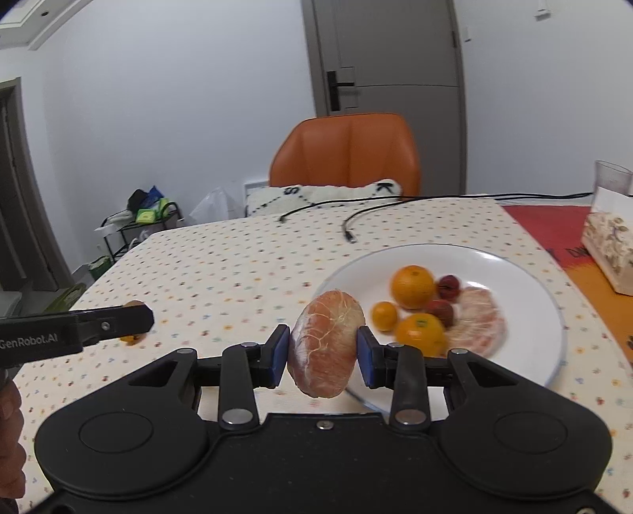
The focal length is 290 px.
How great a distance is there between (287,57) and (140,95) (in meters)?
1.021

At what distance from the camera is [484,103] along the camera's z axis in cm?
121.8

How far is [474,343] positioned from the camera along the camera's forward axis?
0.195 meters

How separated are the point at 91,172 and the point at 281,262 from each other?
232.6cm

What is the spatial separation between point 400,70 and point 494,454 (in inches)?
70.36

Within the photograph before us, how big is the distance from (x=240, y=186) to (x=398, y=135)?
1.262m

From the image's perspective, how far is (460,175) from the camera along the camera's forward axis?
166.6 cm

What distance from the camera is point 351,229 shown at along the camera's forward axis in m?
0.458

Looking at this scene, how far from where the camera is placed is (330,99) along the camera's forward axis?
1492 mm

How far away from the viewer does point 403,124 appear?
0.770 m

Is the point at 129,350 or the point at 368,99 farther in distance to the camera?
the point at 368,99

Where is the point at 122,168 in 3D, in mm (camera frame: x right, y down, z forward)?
(-1476, -680, 1705)

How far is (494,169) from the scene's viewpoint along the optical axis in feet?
4.183

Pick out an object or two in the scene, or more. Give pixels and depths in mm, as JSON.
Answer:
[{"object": "peeled segment", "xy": [326, 343], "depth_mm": 122}, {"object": "plate", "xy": [526, 277], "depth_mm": 229}]

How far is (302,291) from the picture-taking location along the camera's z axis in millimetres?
326

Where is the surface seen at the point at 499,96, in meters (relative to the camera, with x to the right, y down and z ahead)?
(0.813, -0.773, 1.045)

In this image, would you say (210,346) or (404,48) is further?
(404,48)
